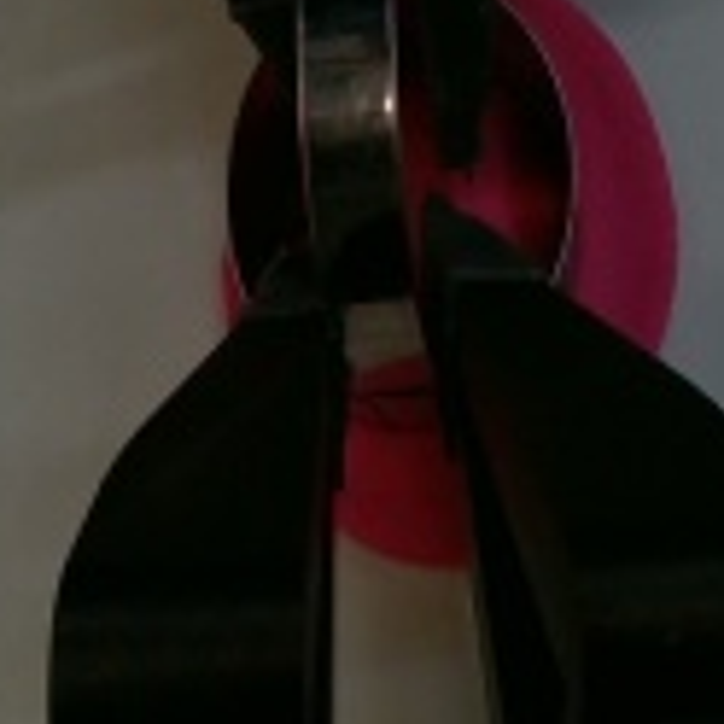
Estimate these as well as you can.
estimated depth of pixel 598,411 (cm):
9.5
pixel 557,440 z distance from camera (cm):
9.1
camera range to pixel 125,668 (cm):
7.2
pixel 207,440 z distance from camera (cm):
9.4
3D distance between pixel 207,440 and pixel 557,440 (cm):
3.5
